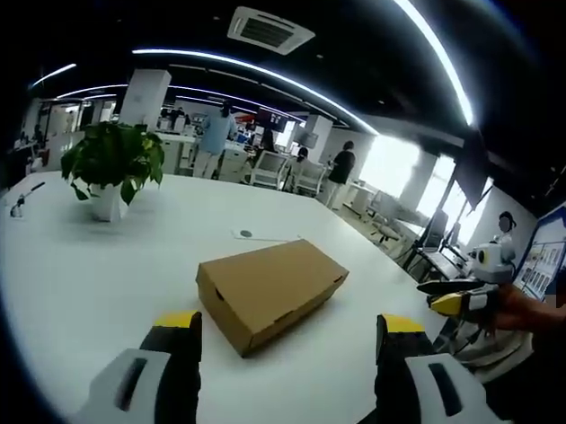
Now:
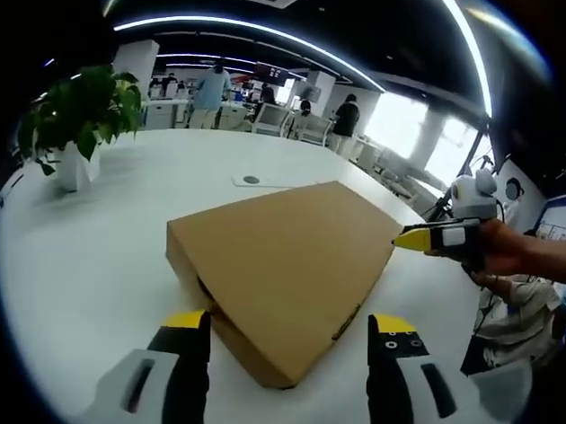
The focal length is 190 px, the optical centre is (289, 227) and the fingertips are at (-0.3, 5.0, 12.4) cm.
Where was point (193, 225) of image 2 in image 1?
[217, 268]
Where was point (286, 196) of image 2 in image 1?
[269, 252]
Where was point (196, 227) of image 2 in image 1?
[219, 270]
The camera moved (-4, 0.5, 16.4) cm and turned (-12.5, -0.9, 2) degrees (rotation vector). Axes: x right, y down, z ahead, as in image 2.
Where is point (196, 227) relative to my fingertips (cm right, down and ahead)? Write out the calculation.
Match in image 1: (219, 270)
Lens distortion: too large to triangulate
Depth ≈ 13.4 cm
Right of the camera ≈ -7.2 cm
Down from the camera ≈ 0.0 cm
Offset = (right, down, depth) - fingertips = (-7.2, 0.0, 13.4) - (-0.3, 5.0, 12.4) = (-6.9, -5.0, 1.0) cm
Would closing now pinch that exact spot? no
